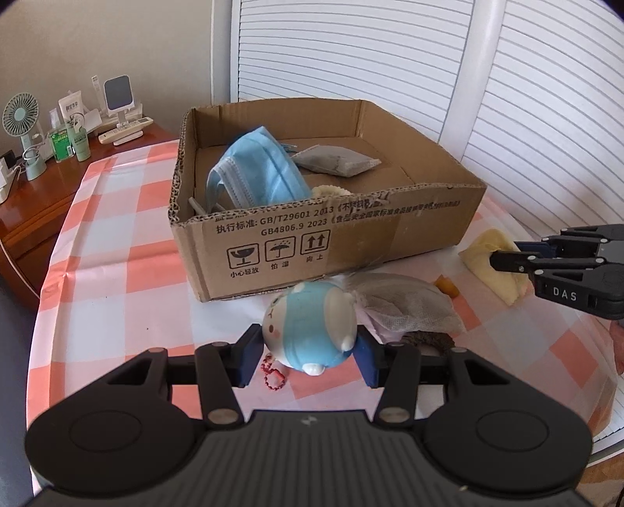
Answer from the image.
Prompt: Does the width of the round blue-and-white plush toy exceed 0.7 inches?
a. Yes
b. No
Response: a

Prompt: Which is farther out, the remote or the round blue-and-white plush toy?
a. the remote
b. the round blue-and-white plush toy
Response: a

